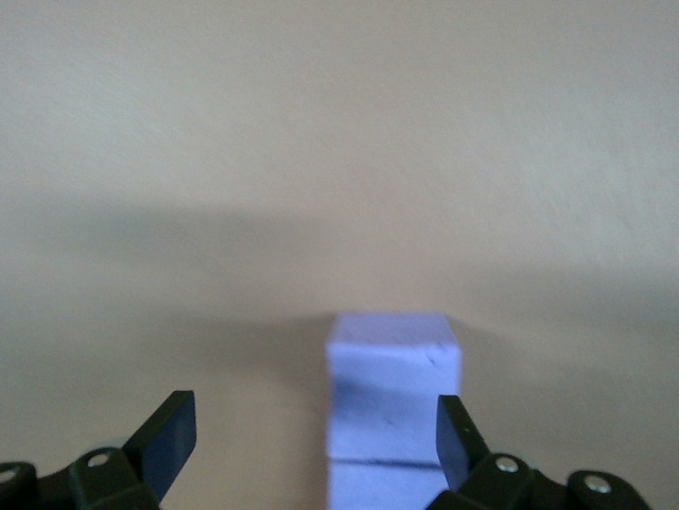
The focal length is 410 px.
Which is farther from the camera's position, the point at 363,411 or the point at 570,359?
the point at 570,359

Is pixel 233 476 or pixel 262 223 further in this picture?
pixel 233 476

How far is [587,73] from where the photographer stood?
0.714 ft

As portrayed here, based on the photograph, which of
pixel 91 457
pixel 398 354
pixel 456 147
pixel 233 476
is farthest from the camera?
pixel 233 476

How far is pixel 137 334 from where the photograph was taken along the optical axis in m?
0.263

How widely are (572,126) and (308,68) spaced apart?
5.86 inches

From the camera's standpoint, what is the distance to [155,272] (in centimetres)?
25.6

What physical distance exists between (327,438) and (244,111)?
20.7cm

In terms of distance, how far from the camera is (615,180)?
22.4 centimetres

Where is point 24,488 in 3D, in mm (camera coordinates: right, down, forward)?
(-74, 53, 95)

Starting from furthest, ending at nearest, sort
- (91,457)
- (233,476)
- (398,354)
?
(233,476)
(398,354)
(91,457)

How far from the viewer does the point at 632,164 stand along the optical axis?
22.2cm

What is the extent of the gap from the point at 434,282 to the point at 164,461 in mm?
167

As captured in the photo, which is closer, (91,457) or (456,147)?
(91,457)

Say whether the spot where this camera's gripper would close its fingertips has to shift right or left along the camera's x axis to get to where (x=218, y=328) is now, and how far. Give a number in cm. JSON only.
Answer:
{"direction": "left", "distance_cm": 6.8}

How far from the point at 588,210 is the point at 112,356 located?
304mm

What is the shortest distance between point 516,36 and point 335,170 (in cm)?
12.0

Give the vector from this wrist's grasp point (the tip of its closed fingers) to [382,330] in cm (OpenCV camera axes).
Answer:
(3.1, -2.5, 5.1)

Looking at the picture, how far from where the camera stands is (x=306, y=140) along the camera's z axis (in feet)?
0.773

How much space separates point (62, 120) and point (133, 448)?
0.220 m

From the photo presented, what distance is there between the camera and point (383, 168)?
23.5 centimetres

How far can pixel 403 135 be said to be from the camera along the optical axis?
0.231 meters

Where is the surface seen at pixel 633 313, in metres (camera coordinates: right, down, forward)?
(0.167, 0.031, 0.234)

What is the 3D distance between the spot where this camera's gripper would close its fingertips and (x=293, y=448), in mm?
121

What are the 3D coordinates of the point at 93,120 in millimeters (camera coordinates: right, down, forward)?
(-149, -83, 244)

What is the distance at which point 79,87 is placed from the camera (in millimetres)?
242

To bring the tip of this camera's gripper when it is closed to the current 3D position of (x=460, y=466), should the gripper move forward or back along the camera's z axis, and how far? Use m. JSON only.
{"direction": "back", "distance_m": 0.045}
